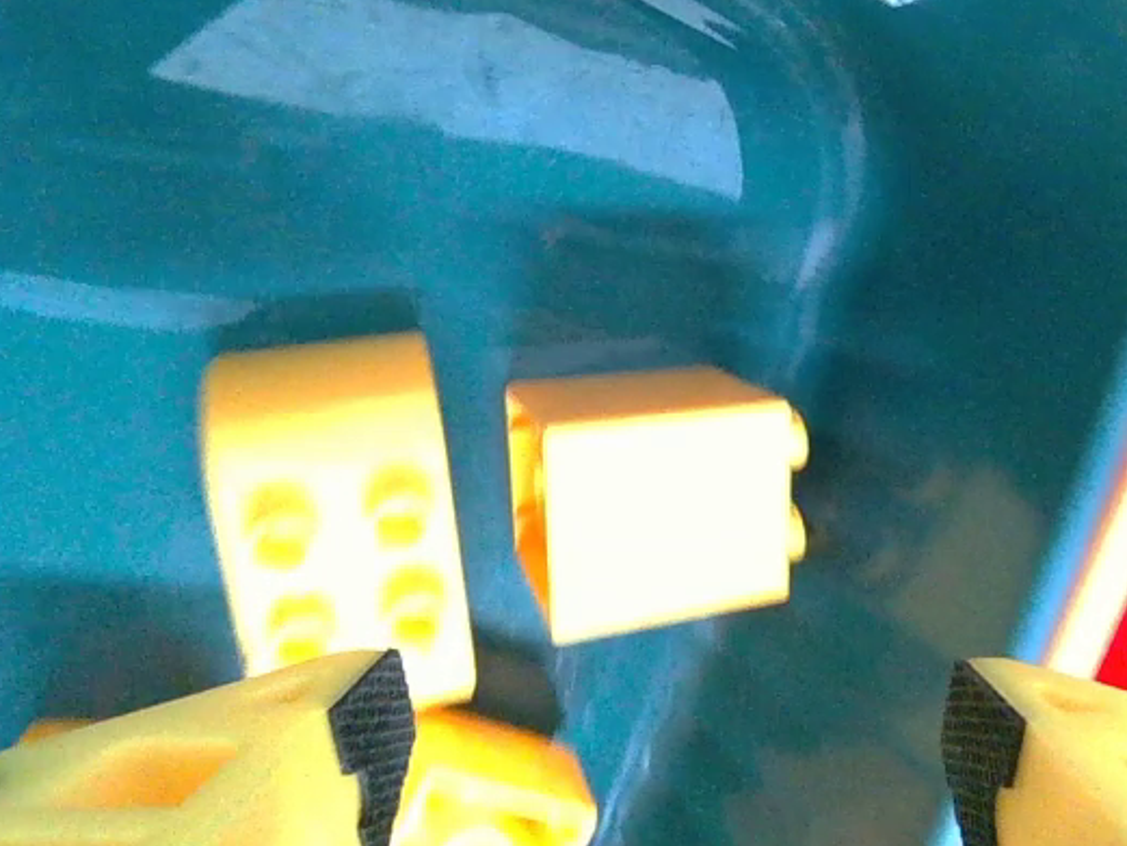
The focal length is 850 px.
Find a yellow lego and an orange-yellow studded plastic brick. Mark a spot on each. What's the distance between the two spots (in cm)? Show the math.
Yellow lego: pixel (654, 513), depth ~ 12.5 cm
Orange-yellow studded plastic brick: pixel (323, 438), depth ~ 12.0 cm
Offset across the image ~ 4.8 cm
Depth offset = 12.5 - 12.0 = 0.5 cm
Total distance = sqrt(offset across the image**2 + depth offset**2) = sqrt(4.8**2 + 0.5**2) = 4.8 cm
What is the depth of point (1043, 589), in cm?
11.2
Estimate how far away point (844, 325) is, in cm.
15.5
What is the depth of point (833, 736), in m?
0.136
